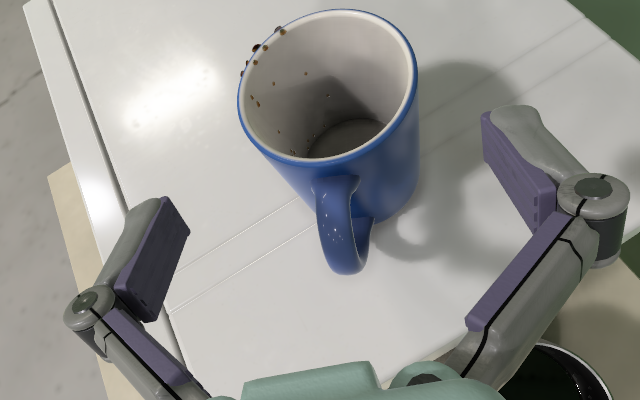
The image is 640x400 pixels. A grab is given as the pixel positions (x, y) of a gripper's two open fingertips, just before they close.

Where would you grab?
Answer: [[271, 189], [431, 87]]

